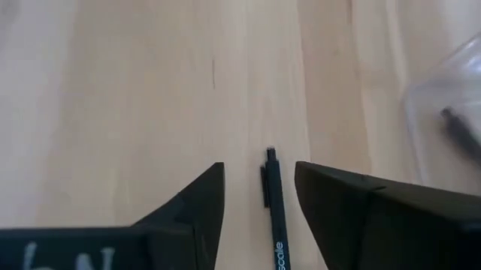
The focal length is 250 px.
| range to the black pen at (274, 218) | 17.6cm |
| the black pen at (274, 218) left-right offset | right 1.5cm |
